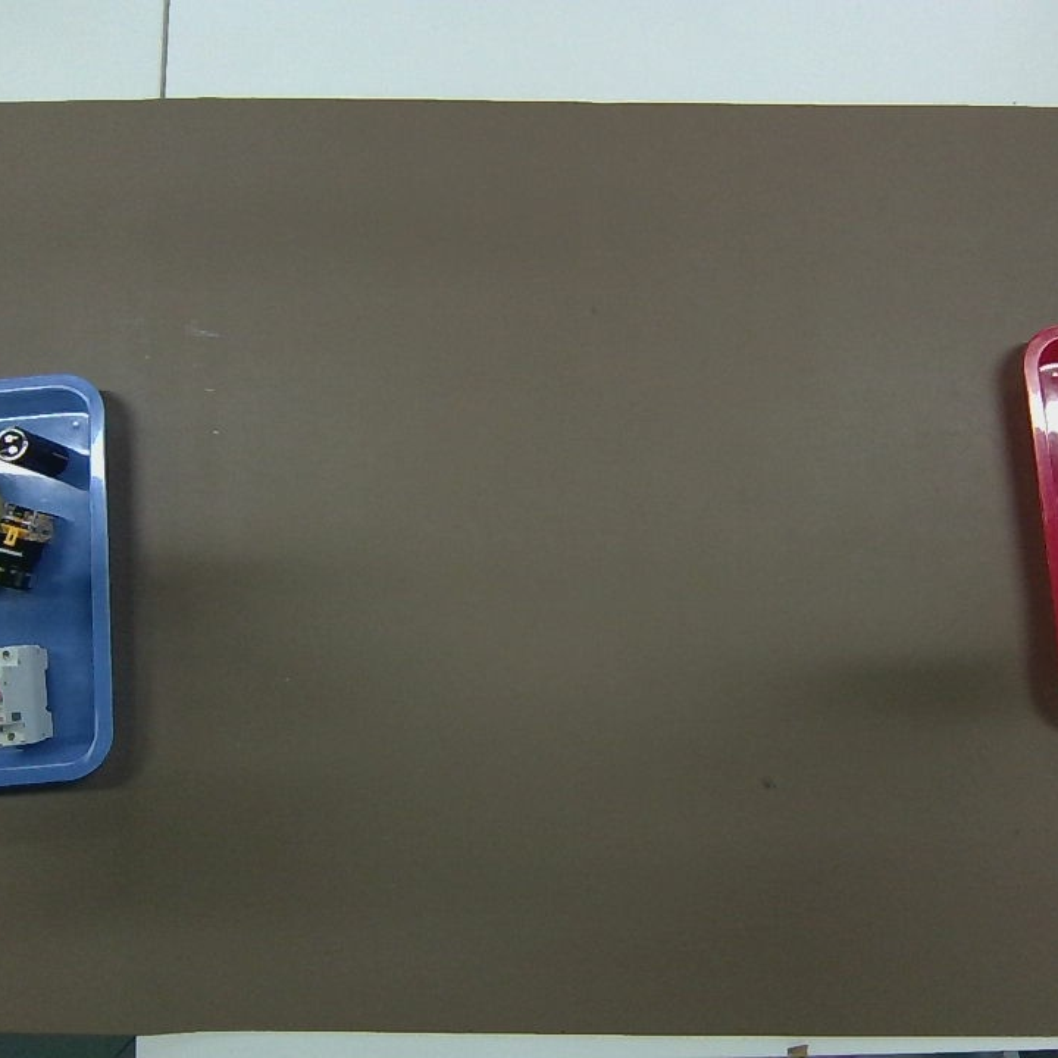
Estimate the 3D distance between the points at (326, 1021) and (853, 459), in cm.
63.7
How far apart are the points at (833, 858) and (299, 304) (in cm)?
65.4
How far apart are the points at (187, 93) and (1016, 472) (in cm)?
79.8
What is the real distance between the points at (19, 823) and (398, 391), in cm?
47.0
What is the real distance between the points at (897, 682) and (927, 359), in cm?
28.0
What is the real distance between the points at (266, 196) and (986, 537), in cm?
69.0
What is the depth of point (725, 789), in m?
0.838
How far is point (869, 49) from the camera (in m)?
0.912
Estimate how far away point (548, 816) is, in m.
0.832
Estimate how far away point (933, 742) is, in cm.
83.8
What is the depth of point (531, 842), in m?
0.829
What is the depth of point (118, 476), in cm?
84.8
